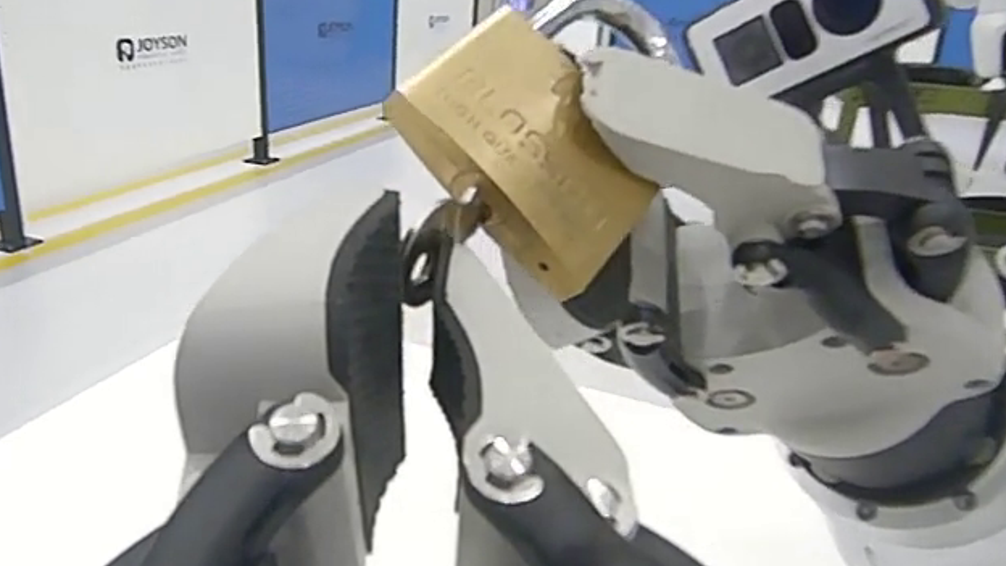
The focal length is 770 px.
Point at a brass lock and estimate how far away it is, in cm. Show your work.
Pixel: (489, 116)
Opposite edges: (445, 54), (618, 245)
Size in pixels = sqrt((618 - 445)^2 + (245 - 54)^2) = 258 px
Physical size ≈ 4.4 cm
Distance = focal length * physical size / size in pixels = 770 * 4.4 / 258 = 13.1 cm
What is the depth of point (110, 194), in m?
2.99
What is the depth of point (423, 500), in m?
0.52
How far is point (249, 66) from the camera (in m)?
3.60
